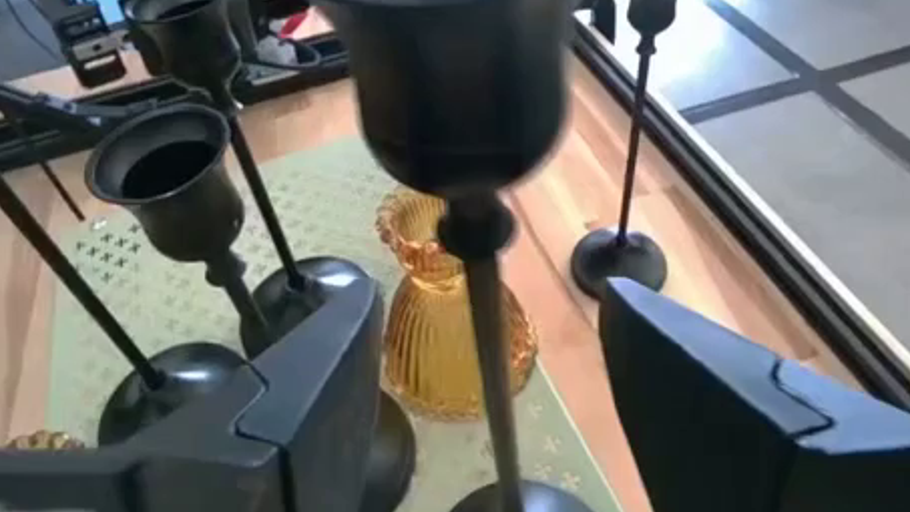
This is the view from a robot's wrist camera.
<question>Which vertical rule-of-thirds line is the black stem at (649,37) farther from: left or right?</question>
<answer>left</answer>
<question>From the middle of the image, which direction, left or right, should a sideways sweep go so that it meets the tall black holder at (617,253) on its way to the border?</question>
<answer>right</answer>
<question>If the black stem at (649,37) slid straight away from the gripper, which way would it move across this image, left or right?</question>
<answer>right</answer>
